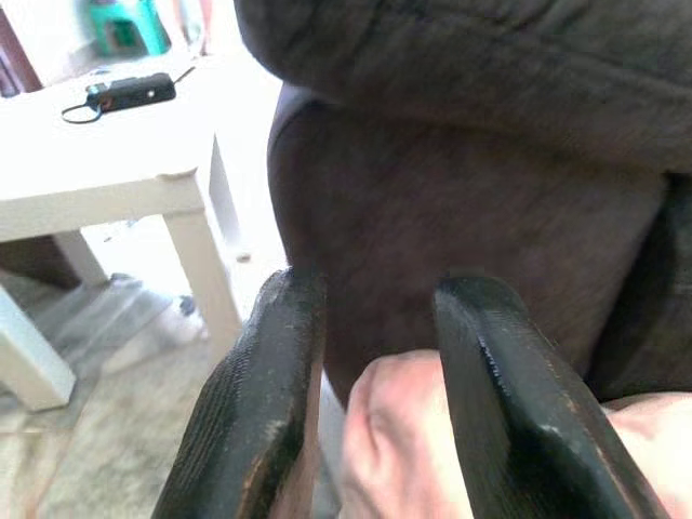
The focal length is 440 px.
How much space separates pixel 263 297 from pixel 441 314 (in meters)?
0.038

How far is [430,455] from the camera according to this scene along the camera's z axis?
244 mm

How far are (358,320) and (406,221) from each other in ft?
0.290

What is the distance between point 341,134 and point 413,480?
0.632 ft

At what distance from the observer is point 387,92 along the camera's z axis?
0.170 m

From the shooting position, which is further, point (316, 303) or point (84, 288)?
point (84, 288)

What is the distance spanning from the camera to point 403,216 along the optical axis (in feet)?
0.799

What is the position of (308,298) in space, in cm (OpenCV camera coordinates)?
(-0.7, 0.8, 7.9)

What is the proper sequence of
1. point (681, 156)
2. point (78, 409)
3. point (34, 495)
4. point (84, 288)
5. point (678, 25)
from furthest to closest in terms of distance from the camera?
point (84, 288), point (78, 409), point (34, 495), point (681, 156), point (678, 25)

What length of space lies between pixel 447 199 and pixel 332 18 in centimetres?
11.5

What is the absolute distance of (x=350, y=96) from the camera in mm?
177

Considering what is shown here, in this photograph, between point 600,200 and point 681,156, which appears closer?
point 681,156

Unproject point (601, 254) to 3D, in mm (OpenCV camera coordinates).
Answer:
(153, 0, 258)

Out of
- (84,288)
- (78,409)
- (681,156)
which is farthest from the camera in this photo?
(84,288)

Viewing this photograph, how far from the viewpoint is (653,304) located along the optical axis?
270mm

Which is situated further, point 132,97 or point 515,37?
point 132,97

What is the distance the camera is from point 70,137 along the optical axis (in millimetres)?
533

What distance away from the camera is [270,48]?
0.557 feet

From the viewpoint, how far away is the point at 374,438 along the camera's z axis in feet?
0.863

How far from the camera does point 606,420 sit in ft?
0.191

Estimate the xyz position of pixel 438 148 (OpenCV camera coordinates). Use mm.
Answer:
(46, -52, 215)

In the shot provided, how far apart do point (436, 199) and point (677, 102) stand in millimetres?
109

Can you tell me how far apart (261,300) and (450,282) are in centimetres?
3.9
